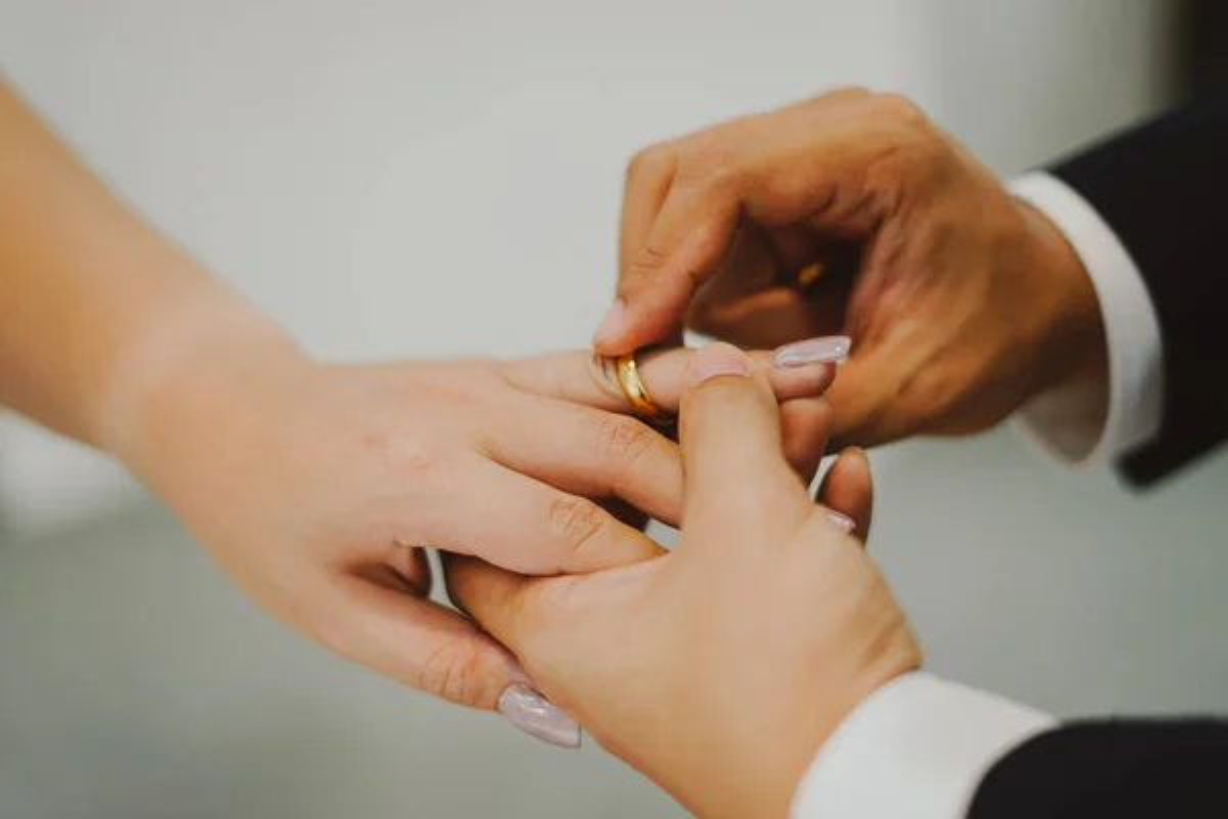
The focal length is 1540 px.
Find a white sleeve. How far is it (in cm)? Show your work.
Position in the image: (1122, 334)
Edges: (1073, 189), (1114, 457)
Apparent size = sqrt((1114 - 1073)**2 + (457 - 189)**2) = 271 px
Actual size ~ 7.2 cm
Depth = focal length * actual size / apparent size = 1540 * 7.2 / 271 = 40.9 cm
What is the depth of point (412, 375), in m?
0.35
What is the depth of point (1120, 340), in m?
0.40
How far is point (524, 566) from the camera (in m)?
0.32
